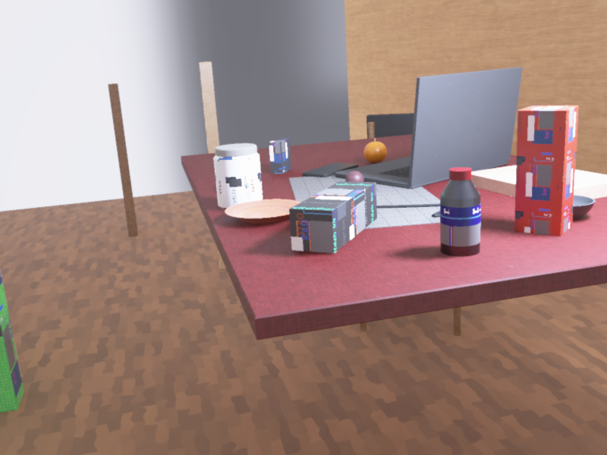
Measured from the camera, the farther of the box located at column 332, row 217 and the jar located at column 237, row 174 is the jar.
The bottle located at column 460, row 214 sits 85 cm from the camera.
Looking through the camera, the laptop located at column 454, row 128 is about 135 cm away.
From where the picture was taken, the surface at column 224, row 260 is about 97 cm away.
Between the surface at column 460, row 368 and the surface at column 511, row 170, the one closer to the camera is the surface at column 511, row 170.
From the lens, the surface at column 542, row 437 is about 182 cm away.
